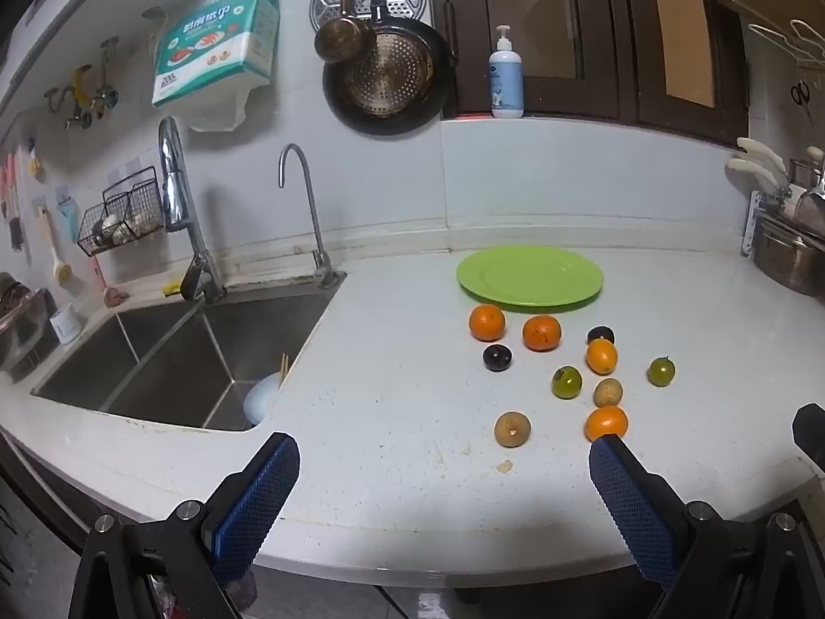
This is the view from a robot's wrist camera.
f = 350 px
Tell me whether the green plate at (516, 274) has to head closer to the camera or farther from the camera to reach the brown round fruit at (513, 429).
closer

Considering only width, is the brown round fruit at (513, 429) too wide to pass between fingers opened to 14mm?
yes

Starting at the brown round fruit at (513, 429) in the picture, would you move down or up to reach the green plate at (516, 274)?
up

